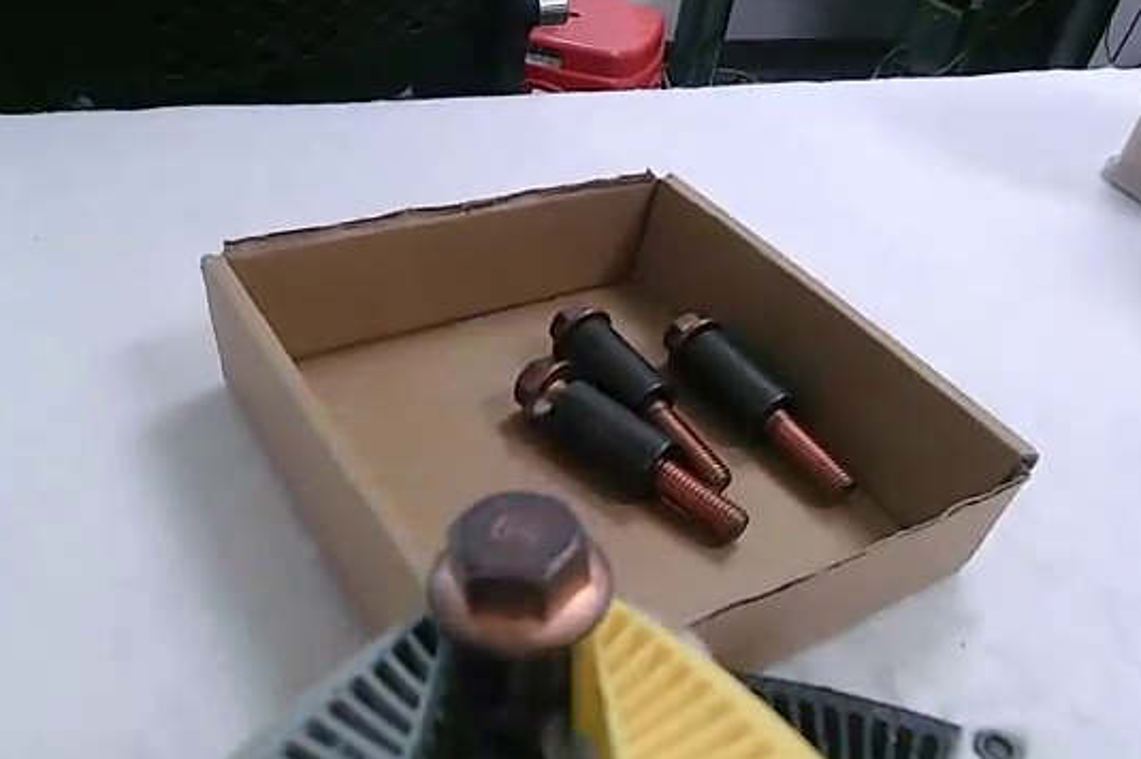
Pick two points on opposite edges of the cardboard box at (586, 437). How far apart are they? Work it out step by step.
True size ~ 17.0 cm
Edge pixels: (291, 484), (942, 381)
Apparent size = sqrt((942 - 291)**2 + (484 - 381)**2) = 659 px
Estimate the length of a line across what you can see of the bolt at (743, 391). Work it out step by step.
True size ~ 7.2 cm
Edge pixels: (674, 324), (847, 492)
Apparent size = sqrt((847 - 674)**2 + (492 - 324)**2) = 241 px
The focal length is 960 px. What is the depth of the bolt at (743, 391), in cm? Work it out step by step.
Distance from the camera = focal length * true size / apparent size = 960 * 7.2 / 241 = 28.7 cm
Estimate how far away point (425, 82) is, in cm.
76.5
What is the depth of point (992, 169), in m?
0.458
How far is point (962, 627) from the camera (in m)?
0.245
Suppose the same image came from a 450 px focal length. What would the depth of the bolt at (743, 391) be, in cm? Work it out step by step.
Distance from the camera = focal length * true size / apparent size = 450 * 7.2 / 241 = 13.4 cm
